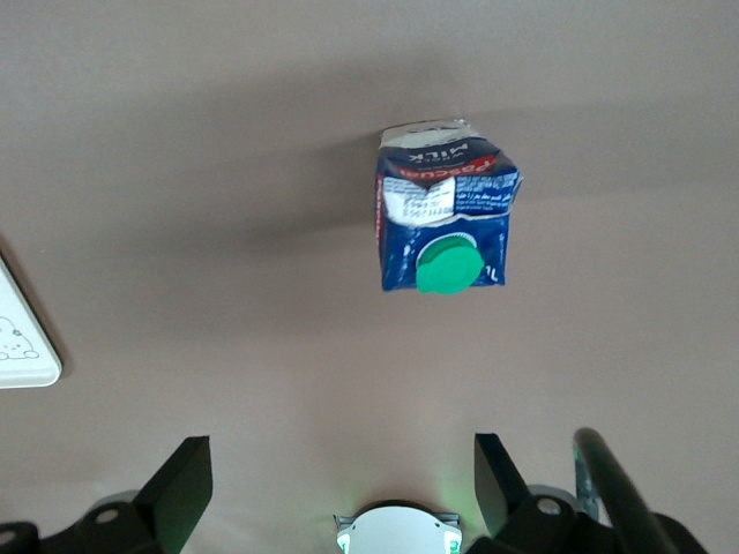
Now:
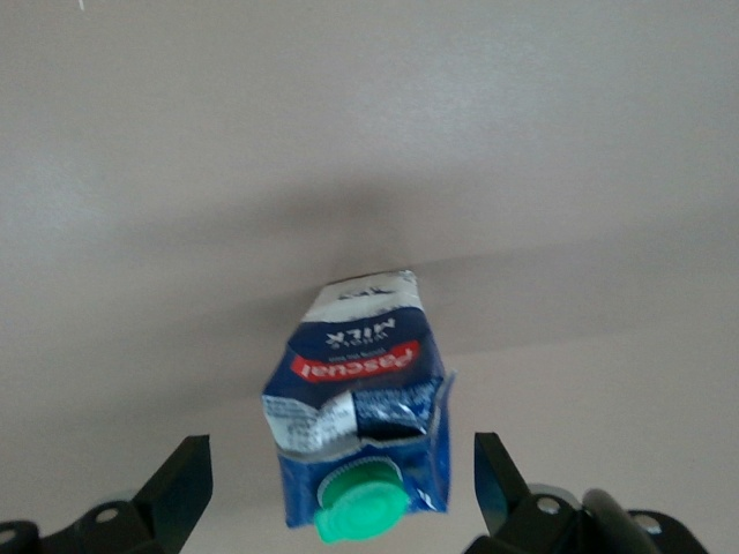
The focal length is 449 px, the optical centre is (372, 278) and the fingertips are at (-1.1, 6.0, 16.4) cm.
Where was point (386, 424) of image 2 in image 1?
[476, 204]
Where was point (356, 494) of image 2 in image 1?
[449, 255]
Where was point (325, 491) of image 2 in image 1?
[425, 252]
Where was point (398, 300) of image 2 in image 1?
[466, 133]
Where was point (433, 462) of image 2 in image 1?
[503, 241]
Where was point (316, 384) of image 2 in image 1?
[415, 180]
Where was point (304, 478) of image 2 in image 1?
[410, 242]
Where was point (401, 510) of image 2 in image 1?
[476, 275]
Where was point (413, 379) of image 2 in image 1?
[499, 172]
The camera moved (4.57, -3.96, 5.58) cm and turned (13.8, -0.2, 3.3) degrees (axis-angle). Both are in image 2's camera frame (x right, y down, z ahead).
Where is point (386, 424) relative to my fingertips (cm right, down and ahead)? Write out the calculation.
Match in image 1: (476, 204)
Lens distortion: small
With the camera's turn undone = (476, 204) rotated by (-13.8, 0.2, -3.3) degrees = (475, 307)
Parallax in y = 307 − 424 = -117 px
Pixels from centre = 307 − 278 = 29 px
Depth = (focal length × move down − pixels from centre × move ahead) ÷ parallax = (449 × (-3.96) − 29 × 5.58) ÷ (-117) = (-1778.04 − 161.82) ÷ (-117) = -1939.86 ÷ (-117) = 16.6 cm
Right of the camera = (x − centre x) × depth ÷ focal length = (386 − 372) × 16.6 ÷ 449 = 0.5 cm
Down from the camera = (y − centre y) × depth ÷ focal length = (424 − 278) × 16.6 ÷ 449 = 5.4 cm
From the fingertips = (right, down, depth) − fingertips = (0.5, 5.4, 16.6) − (-1.1, 6.0, 16.4) = (1.6, -0.6, 0.2) cm
Is that point where the fingertips would close? yes
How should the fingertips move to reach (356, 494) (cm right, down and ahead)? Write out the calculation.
Match in image 1: (449, 255)
Lens distortion: small
With the camera's turn undone = (449, 255) rotated by (-13.8, 0.2, -3.3) degrees = (454, 360)
Parallax in y = 360 − 494 = -134 px
Pixels from centre = 360 − 278 = 82 px
Depth = (focal length × move down − pixels from centre × move ahead) ÷ parallax = (449 × (-3.96) − 82 × 5.58) ÷ (-134) = (-1778.04 − 457.56) ÷ (-134) = -2235.6 ÷ (-134) = 16.7 cm
Right of the camera = (x − centre x) × depth ÷ focal length = (356 − 372) × 16.7 ÷ 449 = -0.6 cm
Down from the camera = (y − centre y) × depth ÷ focal length = (494 − 278) × 16.7 ÷ 449 = 8.0 cm
From the fingertips = (right, down, depth) − fingertips = (-0.6, 8.0, 16.7) − (-1.1, 6.0, 16.4) = (0.5, 2.0, 0.3) cm
Is that point where the fingertips would close? no
